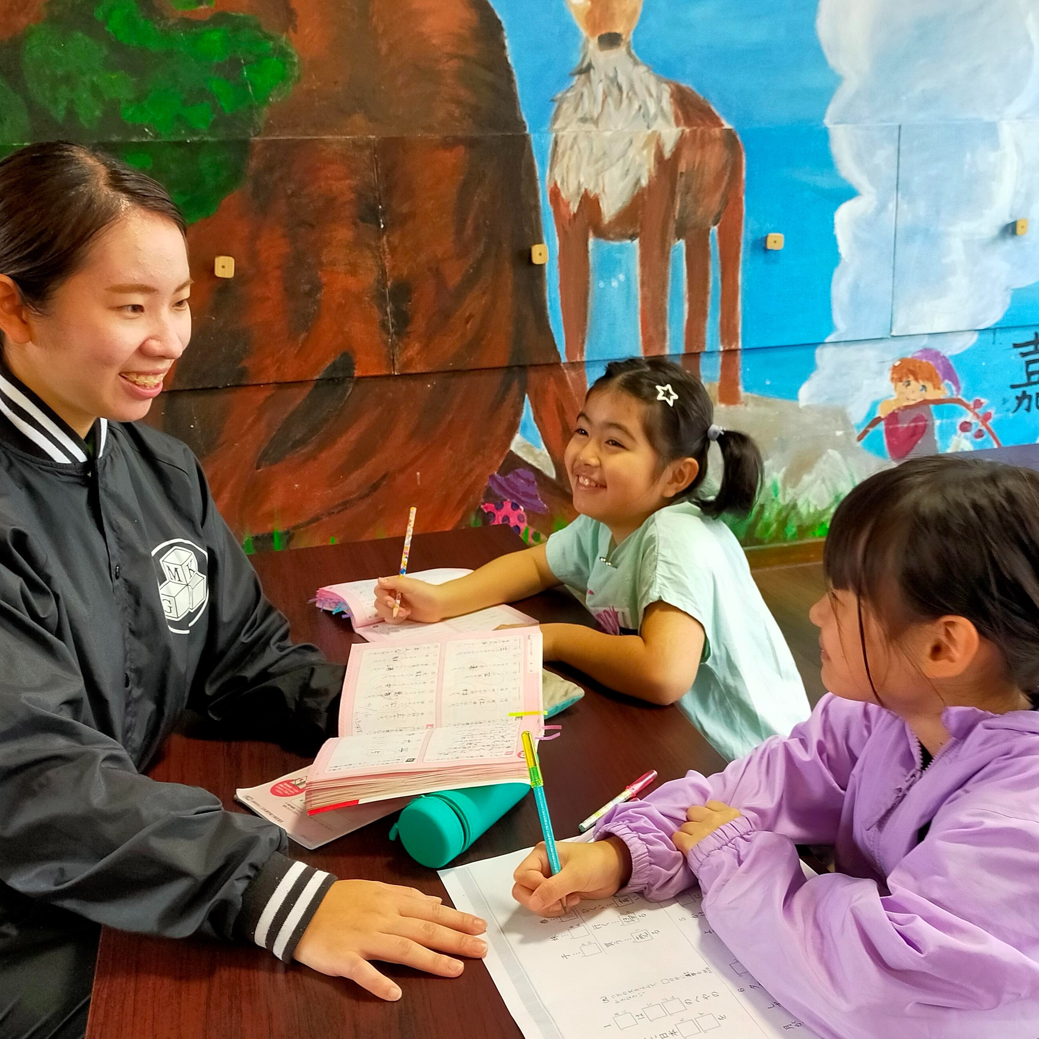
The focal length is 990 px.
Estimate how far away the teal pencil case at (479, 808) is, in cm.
94.0
